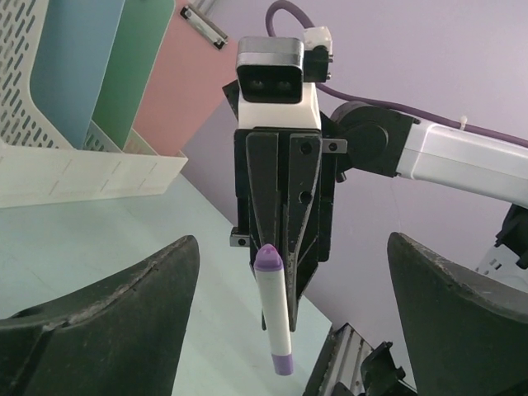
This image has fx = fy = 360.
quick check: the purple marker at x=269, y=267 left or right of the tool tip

left

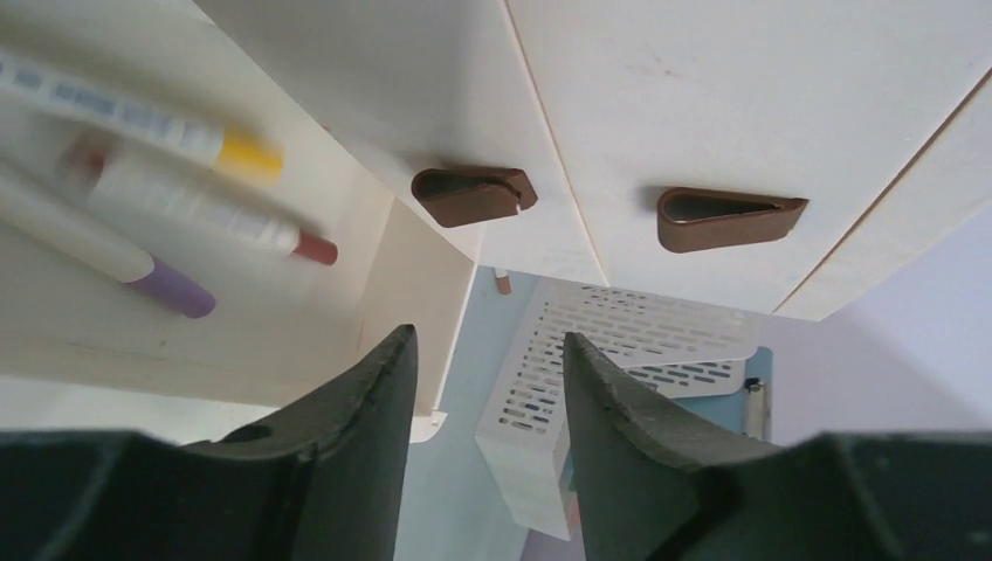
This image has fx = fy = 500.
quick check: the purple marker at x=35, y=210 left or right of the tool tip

left

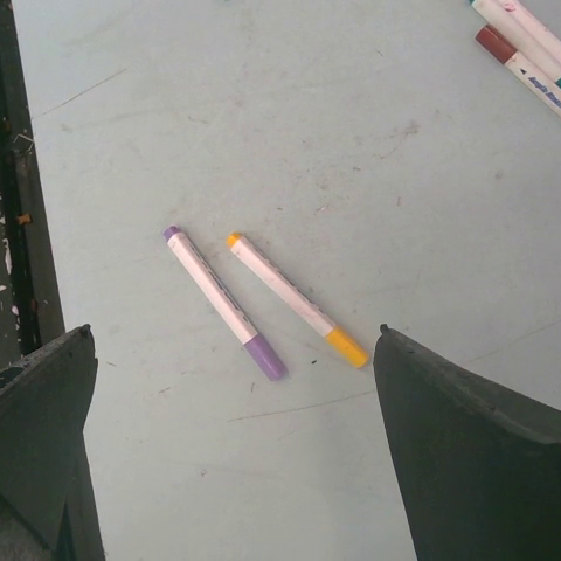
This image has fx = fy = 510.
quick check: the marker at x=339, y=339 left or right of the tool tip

right

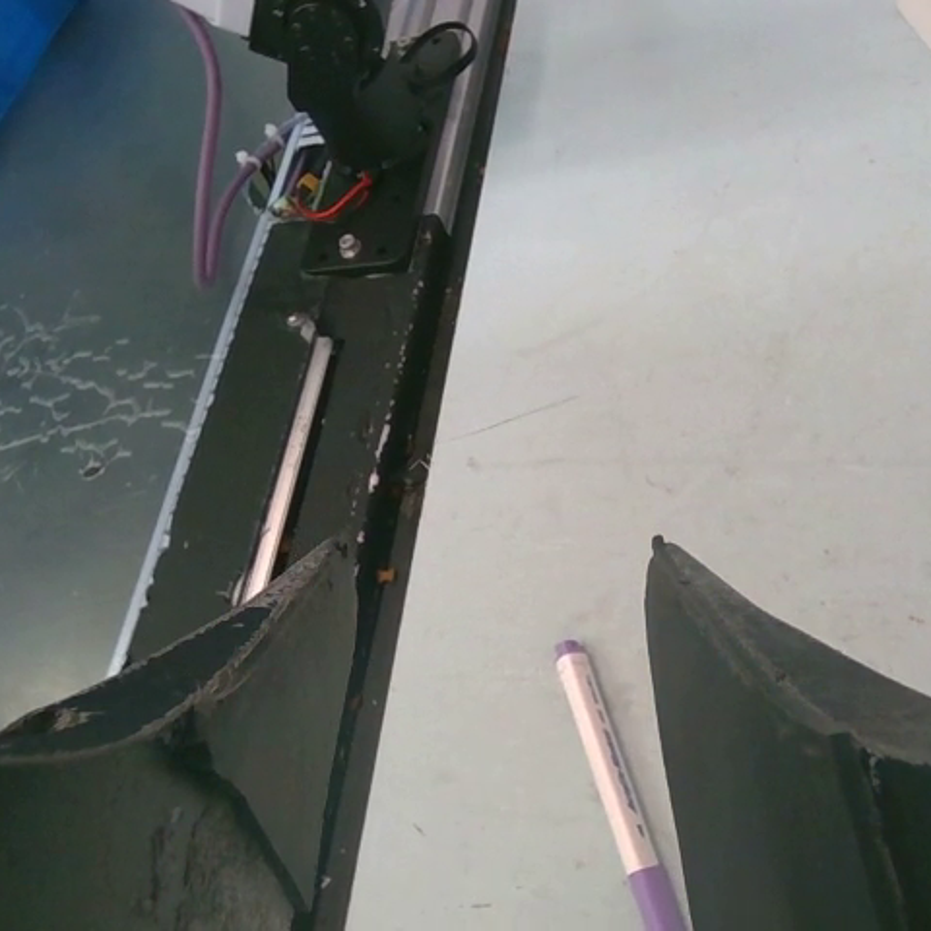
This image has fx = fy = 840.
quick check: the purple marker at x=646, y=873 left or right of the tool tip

right

